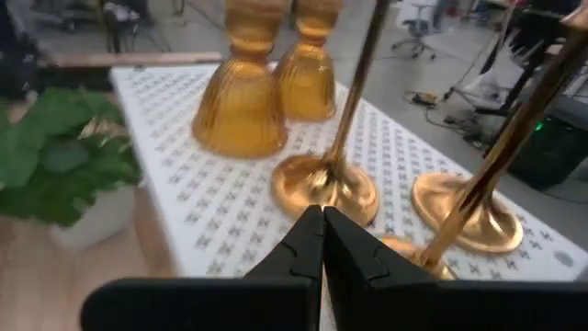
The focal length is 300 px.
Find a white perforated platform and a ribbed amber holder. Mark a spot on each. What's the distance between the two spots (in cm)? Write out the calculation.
White perforated platform: pixel (223, 219), depth ≈ 15.3 cm
Ribbed amber holder: pixel (305, 74), depth ≈ 24.4 cm
Gap in the image plane ≈ 11.2 cm
Depth gap = 24.4 - 15.3 = 9.1 cm
Straight-line distance = sqrt(gap in the image plane^2 + depth gap^2) = sqrt(11.2^2 + 9.1^2) = 14.4 cm
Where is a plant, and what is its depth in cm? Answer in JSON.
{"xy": [66, 161], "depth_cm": 19.6}
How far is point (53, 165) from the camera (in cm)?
19.0
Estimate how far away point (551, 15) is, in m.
2.346
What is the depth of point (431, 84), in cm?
350.8
